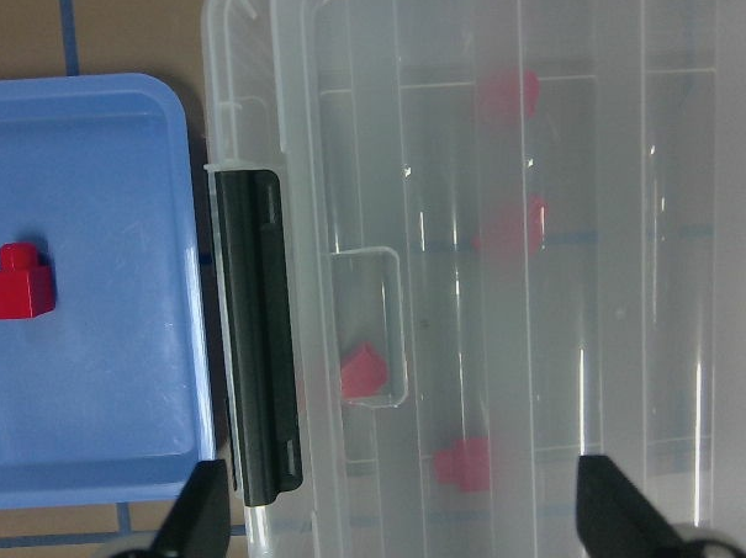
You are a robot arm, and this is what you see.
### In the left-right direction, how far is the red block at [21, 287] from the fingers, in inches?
Left: 10.4 inches.

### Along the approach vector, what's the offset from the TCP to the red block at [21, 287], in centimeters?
~27.4 centimeters.

